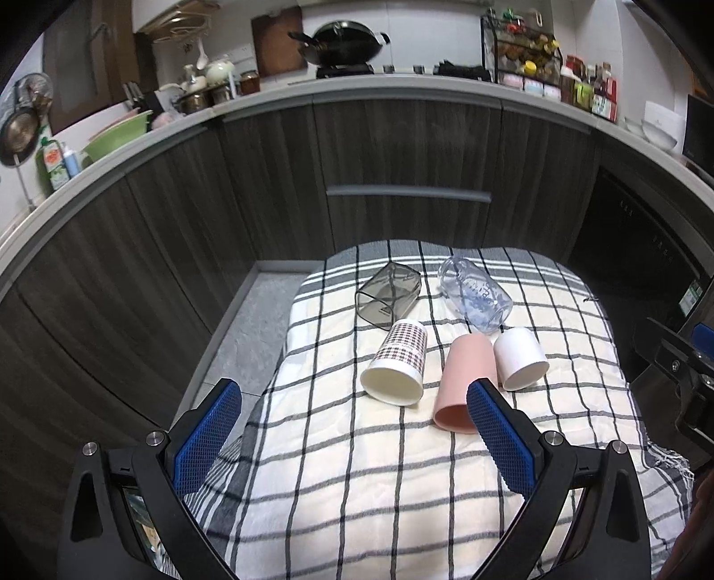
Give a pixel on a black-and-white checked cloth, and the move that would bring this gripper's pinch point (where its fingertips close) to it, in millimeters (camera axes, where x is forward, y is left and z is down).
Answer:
(357, 468), offset (140, -4, 152)

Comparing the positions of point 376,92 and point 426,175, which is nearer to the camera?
point 376,92

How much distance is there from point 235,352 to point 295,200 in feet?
2.108

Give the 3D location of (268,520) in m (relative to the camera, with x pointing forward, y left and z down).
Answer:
(0.217, 0.092, 0.235)

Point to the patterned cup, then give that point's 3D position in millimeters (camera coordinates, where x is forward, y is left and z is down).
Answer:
(396, 362), at (291, -47, 64)

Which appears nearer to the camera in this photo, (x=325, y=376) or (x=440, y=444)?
(x=440, y=444)

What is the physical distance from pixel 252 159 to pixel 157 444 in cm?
104.4

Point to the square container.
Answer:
(388, 296)

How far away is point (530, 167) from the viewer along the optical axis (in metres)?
0.714

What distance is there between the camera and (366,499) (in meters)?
0.244

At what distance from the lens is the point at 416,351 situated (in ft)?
1.024

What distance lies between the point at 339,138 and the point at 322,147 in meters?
0.069

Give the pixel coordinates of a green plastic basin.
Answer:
[118, 140]

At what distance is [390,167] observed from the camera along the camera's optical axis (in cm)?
84.0

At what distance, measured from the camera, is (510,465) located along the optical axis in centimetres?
6.7

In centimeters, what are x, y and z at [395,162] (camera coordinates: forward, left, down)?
(82.3, -13.8, -47.0)

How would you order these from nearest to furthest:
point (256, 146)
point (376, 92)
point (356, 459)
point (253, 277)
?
1. point (356, 459)
2. point (376, 92)
3. point (256, 146)
4. point (253, 277)

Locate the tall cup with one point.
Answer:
(464,379)

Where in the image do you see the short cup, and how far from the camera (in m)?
[520,359], 0.283 m

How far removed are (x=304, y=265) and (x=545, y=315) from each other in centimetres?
102.4

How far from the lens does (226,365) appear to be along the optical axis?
0.970m

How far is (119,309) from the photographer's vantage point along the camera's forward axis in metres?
0.514

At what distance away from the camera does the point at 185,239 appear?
757 mm
